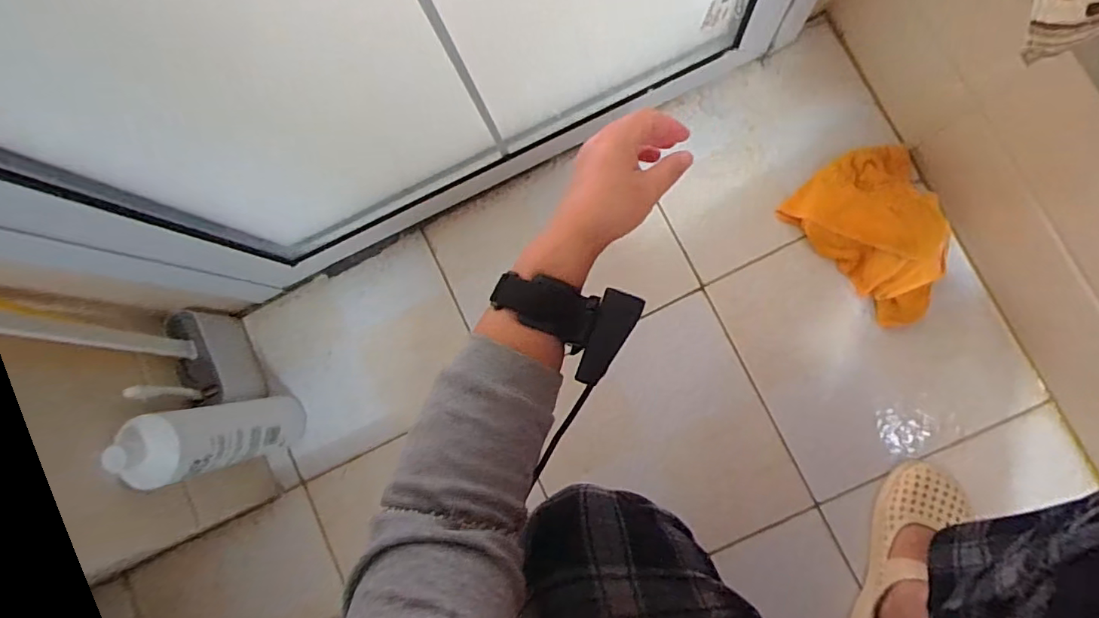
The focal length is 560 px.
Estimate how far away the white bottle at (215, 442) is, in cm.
68.7
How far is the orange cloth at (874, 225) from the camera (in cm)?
66.6
